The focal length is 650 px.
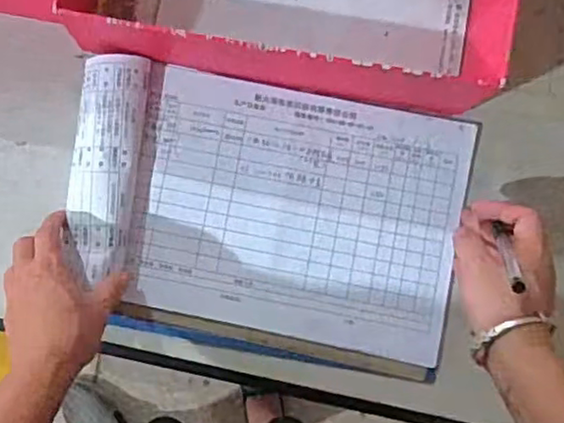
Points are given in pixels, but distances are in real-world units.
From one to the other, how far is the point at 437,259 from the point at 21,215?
1.199 ft

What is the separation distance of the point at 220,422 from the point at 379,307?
75.6 cm

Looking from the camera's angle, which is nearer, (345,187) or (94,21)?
(94,21)

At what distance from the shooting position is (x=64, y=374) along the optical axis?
436 millimetres

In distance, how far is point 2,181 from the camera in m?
0.560

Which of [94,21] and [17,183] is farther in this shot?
[17,183]

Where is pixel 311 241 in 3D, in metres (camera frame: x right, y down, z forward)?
(0.025, 0.026, 0.578)

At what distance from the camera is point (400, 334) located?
1.892 feet

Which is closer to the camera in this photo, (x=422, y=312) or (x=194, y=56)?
(x=194, y=56)

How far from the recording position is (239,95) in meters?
0.580

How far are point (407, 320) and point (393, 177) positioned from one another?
123 millimetres

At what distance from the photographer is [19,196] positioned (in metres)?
0.559

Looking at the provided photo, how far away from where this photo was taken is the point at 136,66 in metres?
0.552

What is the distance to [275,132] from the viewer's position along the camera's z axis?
22.89 inches

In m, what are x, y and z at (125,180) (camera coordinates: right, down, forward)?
(-0.134, -0.026, 0.546)

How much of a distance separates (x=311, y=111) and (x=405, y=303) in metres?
0.185

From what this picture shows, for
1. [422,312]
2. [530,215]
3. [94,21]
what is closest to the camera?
[94,21]

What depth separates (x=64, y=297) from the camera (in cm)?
46.5

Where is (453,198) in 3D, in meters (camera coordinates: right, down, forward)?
(0.147, -0.011, 0.592)

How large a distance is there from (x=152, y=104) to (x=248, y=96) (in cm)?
8.6

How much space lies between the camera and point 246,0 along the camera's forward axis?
23.13 inches

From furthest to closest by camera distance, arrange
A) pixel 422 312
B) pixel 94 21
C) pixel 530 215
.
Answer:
pixel 422 312
pixel 530 215
pixel 94 21

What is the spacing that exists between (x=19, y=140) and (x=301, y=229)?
0.265 m
